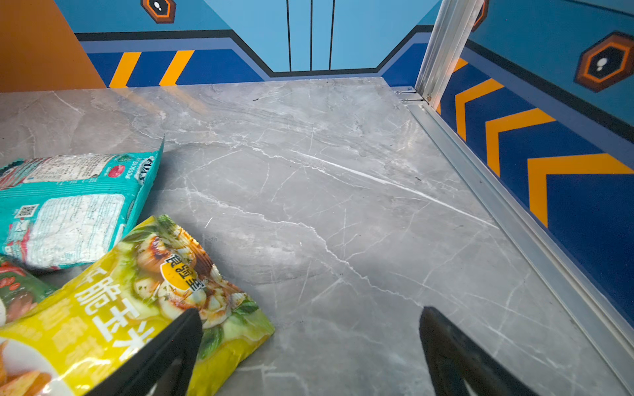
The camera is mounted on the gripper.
> What direction, left or right, puts the gripper in line with the yellow chip bag at <73, 340>?
left
> How far into the scene is the yellow chip bag at <73, 340>, counting from the camera? Give it in cm.
11.0
> To aim at the yellow chip bag at <73, 340>, must I shift up or down in what my camera sees?
down
